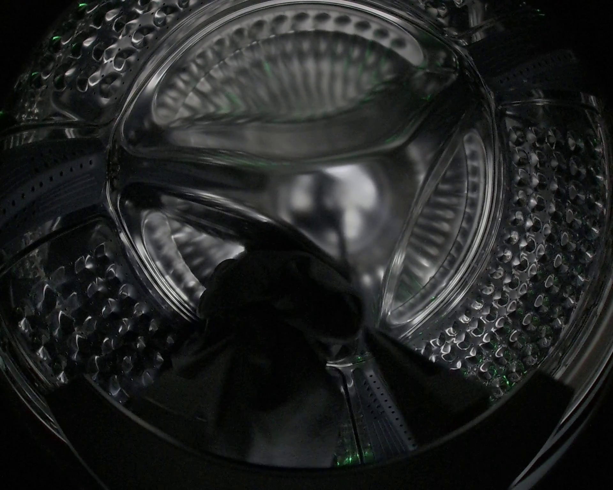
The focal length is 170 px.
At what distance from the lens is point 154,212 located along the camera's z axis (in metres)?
0.130

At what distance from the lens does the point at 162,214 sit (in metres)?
0.131
